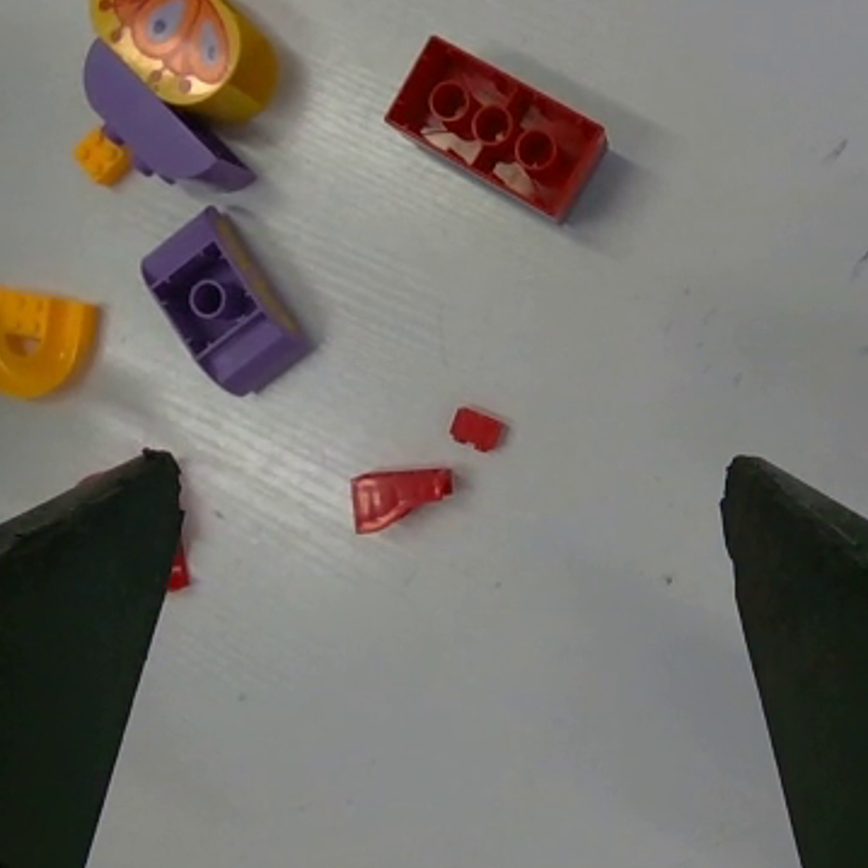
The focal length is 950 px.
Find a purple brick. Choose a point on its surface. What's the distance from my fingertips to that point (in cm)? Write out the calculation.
Where the fingertips would meet: pixel (446, 475), depth ≈ 14.9 cm
Purple brick: pixel (238, 332), depth ≈ 32.5 cm
Ahead = object depth − fingertip depth = 32.5 − 14.9 = 17.6 cm
Right of the fingertips ≈ -7.8 cm
Down from the fingertips ≈ -2.7 cm
Distance = √(ahead² + right² + down²) = √(17.6² + (-7.8)² + (-2.7)²) = 19.4 cm
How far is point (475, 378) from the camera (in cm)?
33.1
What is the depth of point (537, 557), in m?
0.33
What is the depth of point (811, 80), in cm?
30.8
